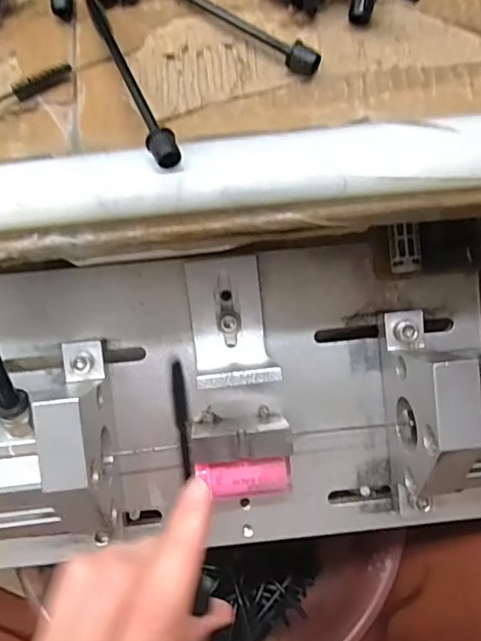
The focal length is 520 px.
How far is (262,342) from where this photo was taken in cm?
27.9

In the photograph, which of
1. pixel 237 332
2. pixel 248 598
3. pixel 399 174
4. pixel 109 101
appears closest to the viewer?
pixel 399 174

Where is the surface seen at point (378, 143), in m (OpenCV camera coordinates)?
(0.050, -0.065, 0.194)

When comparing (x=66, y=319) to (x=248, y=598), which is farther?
(x=248, y=598)

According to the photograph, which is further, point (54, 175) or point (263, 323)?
point (263, 323)

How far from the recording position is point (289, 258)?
281 mm

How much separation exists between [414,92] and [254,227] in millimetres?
86

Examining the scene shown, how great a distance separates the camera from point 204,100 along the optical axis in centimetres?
21.6

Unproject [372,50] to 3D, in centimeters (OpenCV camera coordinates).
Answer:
(5.5, -11.2, 22.0)

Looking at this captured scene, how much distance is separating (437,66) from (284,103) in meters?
0.06

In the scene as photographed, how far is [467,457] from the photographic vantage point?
0.23m

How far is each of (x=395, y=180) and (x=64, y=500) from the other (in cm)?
19.0

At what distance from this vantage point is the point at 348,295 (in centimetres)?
28.5

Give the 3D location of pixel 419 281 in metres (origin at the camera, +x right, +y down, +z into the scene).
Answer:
(0.098, -0.021, 0.290)

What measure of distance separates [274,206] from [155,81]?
0.258ft

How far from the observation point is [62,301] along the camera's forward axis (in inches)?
10.86

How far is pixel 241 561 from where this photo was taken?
0.49 metres

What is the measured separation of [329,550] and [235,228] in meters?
0.42

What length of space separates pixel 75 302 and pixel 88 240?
3.23 inches

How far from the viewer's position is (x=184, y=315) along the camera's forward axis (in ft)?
0.91

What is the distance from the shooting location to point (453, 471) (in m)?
0.24

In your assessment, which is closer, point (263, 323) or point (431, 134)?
point (431, 134)

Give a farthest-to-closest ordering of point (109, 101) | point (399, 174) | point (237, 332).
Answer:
point (237, 332) → point (109, 101) → point (399, 174)
